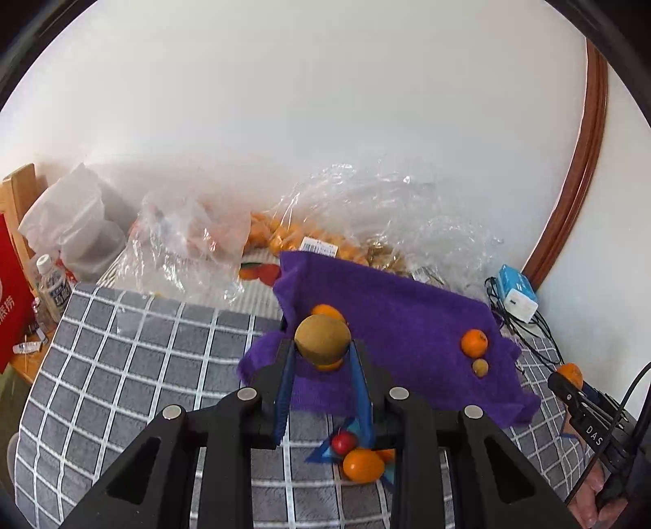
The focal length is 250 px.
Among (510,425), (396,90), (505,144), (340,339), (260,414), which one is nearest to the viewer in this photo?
(260,414)

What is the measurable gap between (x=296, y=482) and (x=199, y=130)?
1.671 feet

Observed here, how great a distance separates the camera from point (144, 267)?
0.823ft

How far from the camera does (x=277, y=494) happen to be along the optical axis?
0.14 m

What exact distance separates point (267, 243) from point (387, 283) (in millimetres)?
200

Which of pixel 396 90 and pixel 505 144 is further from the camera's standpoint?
pixel 505 144

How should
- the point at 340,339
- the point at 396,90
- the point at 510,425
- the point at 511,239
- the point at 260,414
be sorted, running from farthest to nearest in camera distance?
the point at 511,239 → the point at 396,90 → the point at 510,425 → the point at 340,339 → the point at 260,414

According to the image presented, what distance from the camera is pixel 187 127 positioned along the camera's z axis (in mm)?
335

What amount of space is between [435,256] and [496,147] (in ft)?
0.94

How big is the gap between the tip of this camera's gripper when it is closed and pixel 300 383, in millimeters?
86

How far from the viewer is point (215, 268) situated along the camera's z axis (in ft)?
0.93

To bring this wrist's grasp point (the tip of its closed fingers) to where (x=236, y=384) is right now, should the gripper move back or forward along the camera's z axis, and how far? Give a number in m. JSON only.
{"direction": "forward", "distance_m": 0.081}

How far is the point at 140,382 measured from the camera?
18.0cm

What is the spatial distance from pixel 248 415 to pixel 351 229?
1.251 feet

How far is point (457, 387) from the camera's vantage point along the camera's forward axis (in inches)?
10.27

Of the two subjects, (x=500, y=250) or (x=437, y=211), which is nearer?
(x=437, y=211)

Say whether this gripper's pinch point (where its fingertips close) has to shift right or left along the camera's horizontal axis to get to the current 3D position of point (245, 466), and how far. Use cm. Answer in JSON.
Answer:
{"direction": "left", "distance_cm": 1.9}

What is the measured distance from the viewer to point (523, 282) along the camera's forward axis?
0.45 meters

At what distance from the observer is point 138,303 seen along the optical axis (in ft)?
0.77

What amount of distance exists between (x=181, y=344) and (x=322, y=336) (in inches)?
7.33

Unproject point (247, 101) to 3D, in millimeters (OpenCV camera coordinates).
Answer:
(-123, -301, 323)

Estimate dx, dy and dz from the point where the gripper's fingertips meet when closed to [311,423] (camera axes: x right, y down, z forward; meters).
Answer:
(-0.010, 0.095, 0.073)

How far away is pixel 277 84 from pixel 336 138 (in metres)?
0.14

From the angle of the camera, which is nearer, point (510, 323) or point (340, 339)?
point (340, 339)

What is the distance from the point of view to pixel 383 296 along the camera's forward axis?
1.193 feet

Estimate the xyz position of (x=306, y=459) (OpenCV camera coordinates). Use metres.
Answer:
(-0.013, 0.152, 0.176)

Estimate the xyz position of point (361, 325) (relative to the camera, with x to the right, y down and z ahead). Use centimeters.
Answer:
(5.1, 5.5, 31.2)
